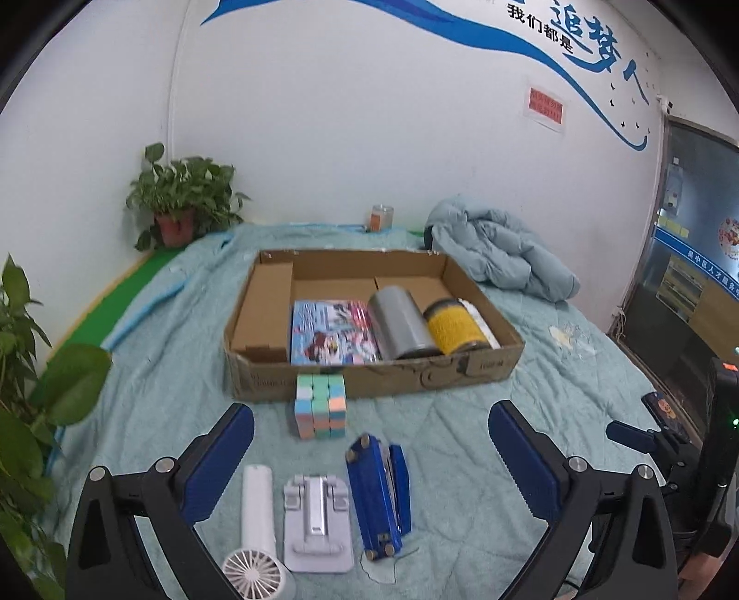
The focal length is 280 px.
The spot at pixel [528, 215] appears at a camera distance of 1.229 m.
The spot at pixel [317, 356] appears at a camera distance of 0.398 m.
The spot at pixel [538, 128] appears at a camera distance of 0.965 m.
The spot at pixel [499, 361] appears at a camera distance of 0.413 m.
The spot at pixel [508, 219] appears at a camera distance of 0.750 m.
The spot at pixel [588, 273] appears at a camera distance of 1.543 m.
